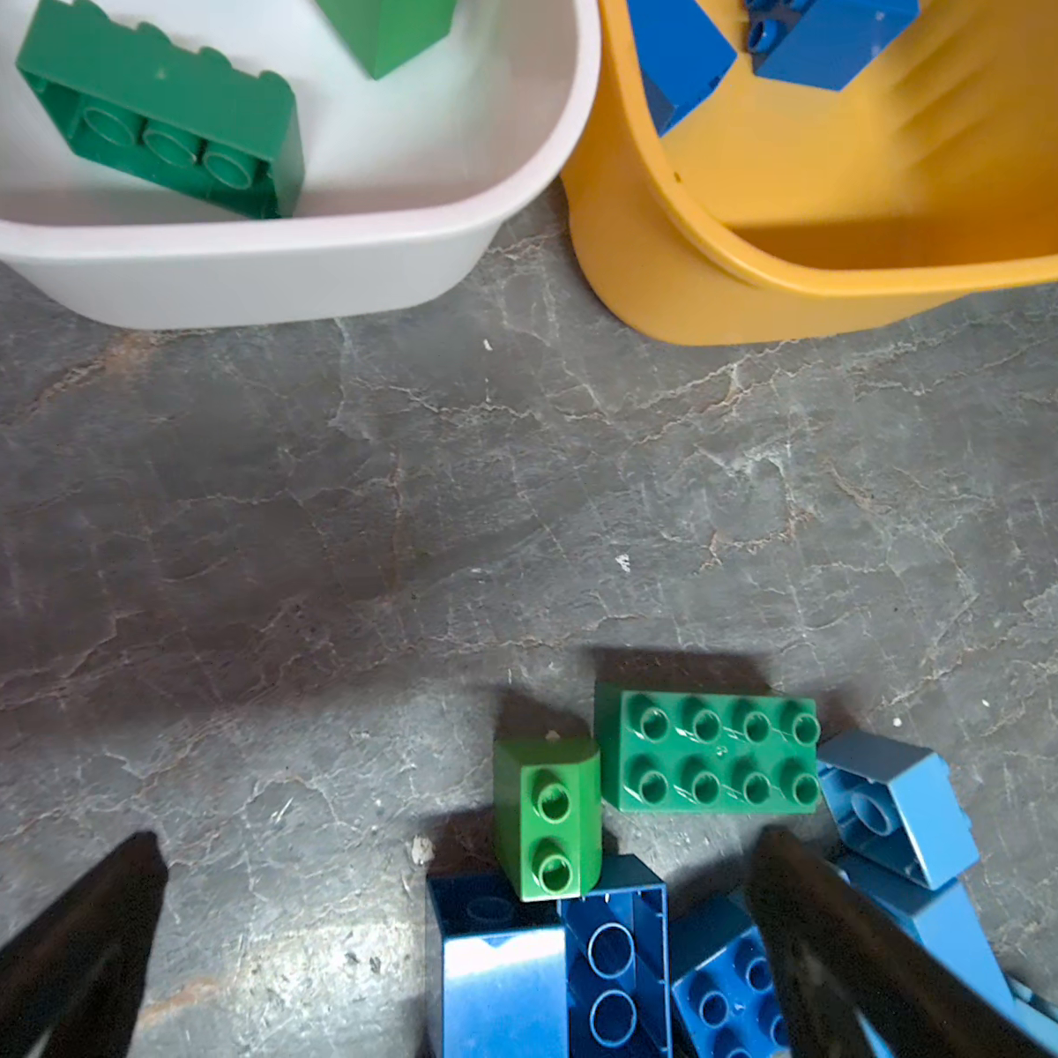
**For the green brick @ (694, 751) to come late in a sideways sweep across the picture, which side should the sweep start on, left or right?**
Left

**If the camera were level and pointing due south, would the yellow tub @ (817, 211) be toward the west or east?**
West

**For someone standing across from the camera and looking straight back at it, is the green brick @ (694, 751) to the right or left of the green lego @ (153, 108)?**
Left

**Turn this picture upside down. Is the green lego @ (153, 108) then on the right or left of the dark blue lego @ (888, 791)?**
Right

**Which side of the image centre has room free of the yellow tub @ (817, 211), right or left?**
Left

